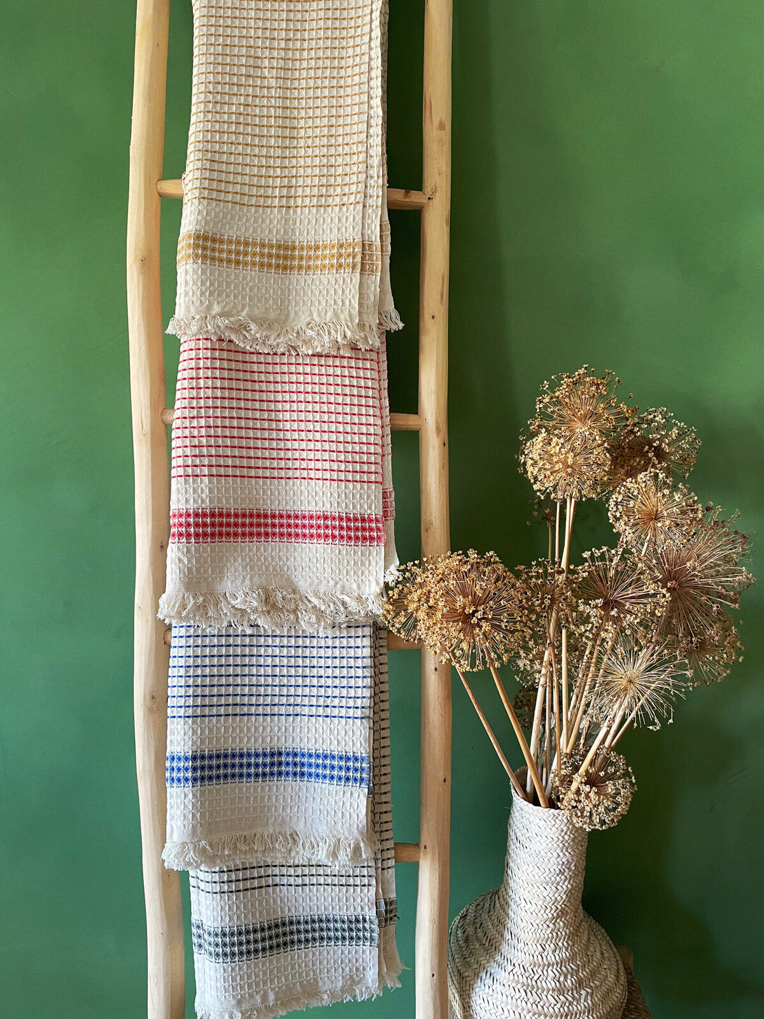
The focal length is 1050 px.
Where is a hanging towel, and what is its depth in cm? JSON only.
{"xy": [278, 488], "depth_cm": 144.1}
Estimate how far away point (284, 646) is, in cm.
146.0
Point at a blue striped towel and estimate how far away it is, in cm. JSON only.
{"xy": [270, 747], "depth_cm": 144.4}
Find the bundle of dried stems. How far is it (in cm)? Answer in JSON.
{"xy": [596, 602], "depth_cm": 135.9}
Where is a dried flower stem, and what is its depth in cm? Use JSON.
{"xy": [550, 640], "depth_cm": 138.7}
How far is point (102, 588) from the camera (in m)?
1.64
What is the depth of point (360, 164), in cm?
144.1
